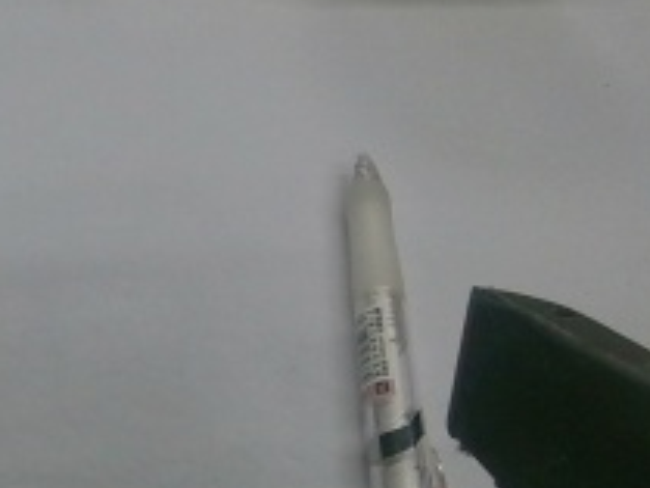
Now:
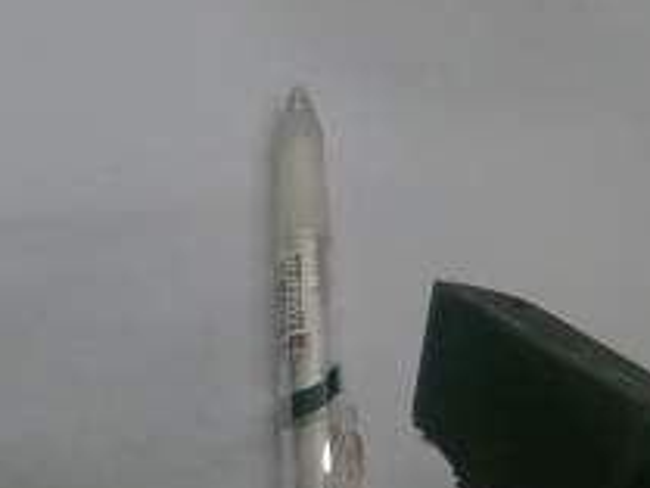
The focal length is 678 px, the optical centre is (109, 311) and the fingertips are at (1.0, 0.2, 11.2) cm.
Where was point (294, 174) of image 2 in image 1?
[367, 235]
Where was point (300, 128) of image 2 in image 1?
[369, 194]
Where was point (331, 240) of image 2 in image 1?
[404, 295]
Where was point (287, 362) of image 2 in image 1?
[372, 405]
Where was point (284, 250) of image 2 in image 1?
[363, 303]
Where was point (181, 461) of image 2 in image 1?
out of view
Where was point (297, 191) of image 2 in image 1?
[370, 250]
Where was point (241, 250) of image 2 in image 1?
[316, 300]
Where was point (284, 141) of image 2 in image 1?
[355, 205]
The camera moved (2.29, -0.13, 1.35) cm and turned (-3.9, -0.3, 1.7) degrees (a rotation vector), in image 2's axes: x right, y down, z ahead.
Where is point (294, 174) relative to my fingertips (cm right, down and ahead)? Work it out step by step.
Same point in image 1: (367, 235)
Lens distortion: small
Corrected for the turn = (367, 235) rotated by (3.9, 0.3, -1.7) degrees = (371, 180)
Disparity in x = 371 - 294 = 77 px
Pixels from centre = 371 - 109 = 262 px
Depth = (focal length * move right - pixels from centre * move ahead) / disparity = (678 * 2.29 - 262 * 1.35) / 77 = (1552.62 - 353.7) / 77 = 1198.92 / 77 = 15.6 cm
Right of the camera = (x - centre x) * depth / focal length = (294 - 109) * 15.6 / 678 = 4.3 cm
Down from the camera = (y - centre y) * depth / focal length = (174 - 311) * 15.6 / 678 = -3.2 cm
From the fingertips = (right, down, depth) - fingertips = (4.3, -3.2, 15.6) - (1.0, 0.2, 11.2) = (3.3, -3.4, 4.4) cm
Is that point where the fingertips would close? no
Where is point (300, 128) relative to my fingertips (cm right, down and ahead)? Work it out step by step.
Same point in image 1: (369, 194)
Lens distortion: small
Corrected for the turn = (369, 194) rotated by (3.9, 0.3, -1.7) degrees = (373, 138)
Disparity in x = 373 - 300 = 73 px
Pixels from centre = 373 - 109 = 264 px
Depth = (focal length * move right - pixels from centre * move ahead) / disparity = (678 * 2.29 - 264 * 1.35) / 73 = (1552.62 - 356.4) / 73 = 1196.22 / 73 = 16.4 cm
Right of the camera = (x - centre x) * depth / focal length = (300 - 109) * 16.4 / 678 = 4.6 cm
Down from the camera = (y - centre y) * depth / focal length = (128 - 311) * 16.4 / 678 = -4.4 cm
From the fingertips = (right, down, depth) - fingertips = (4.6, -4.4, 16.4) - (1.0, 0.2, 11.2) = (3.6, -4.6, 5.2) cm
Is that point where the fingertips would close? no
